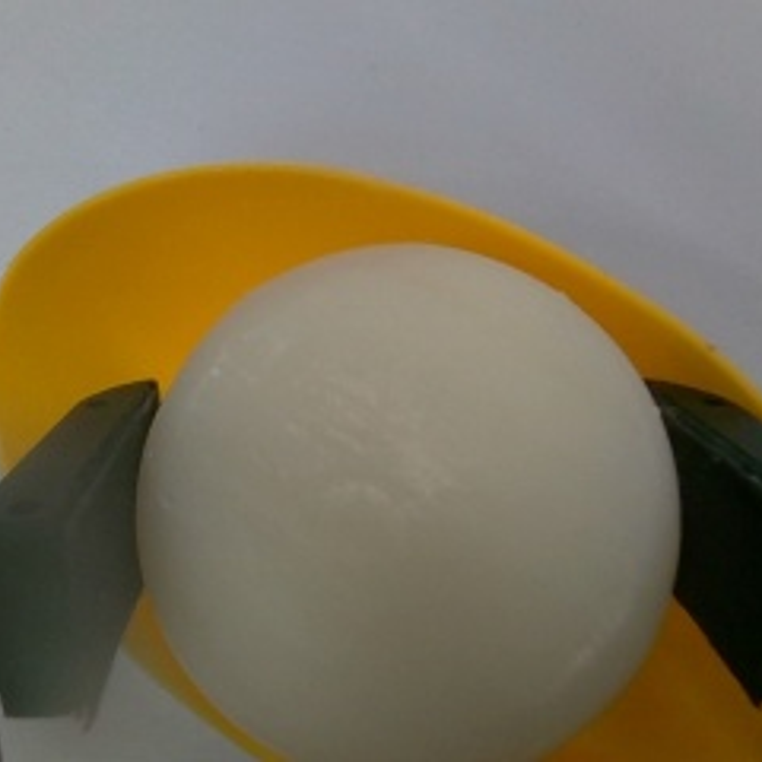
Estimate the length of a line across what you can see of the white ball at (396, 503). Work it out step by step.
True size ~ 6.2 cm
Edge pixels: (141, 503), (674, 503)
Size in the image = 674 - 141 = 533 px
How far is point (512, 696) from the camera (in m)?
0.072
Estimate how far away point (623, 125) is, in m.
0.152
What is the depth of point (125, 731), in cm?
14.7
